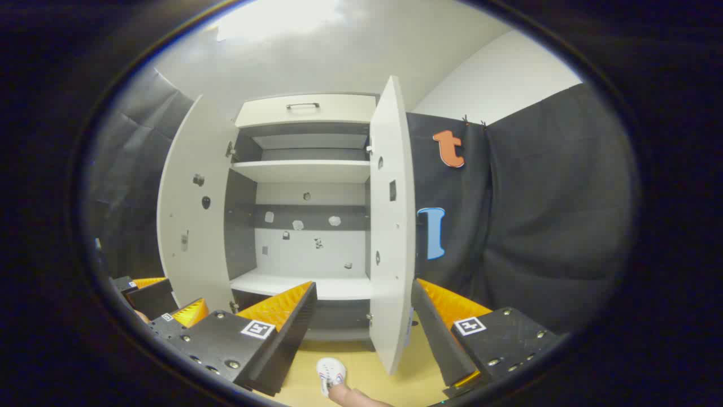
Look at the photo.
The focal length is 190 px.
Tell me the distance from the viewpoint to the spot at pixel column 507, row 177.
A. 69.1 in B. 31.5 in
B
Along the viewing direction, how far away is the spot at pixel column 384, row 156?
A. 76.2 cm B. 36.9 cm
B
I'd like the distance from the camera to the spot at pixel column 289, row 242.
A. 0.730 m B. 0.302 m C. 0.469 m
A
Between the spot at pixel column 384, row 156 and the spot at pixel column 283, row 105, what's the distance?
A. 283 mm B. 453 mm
B
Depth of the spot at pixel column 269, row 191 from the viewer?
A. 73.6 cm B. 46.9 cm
A
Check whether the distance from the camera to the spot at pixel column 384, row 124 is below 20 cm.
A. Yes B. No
B
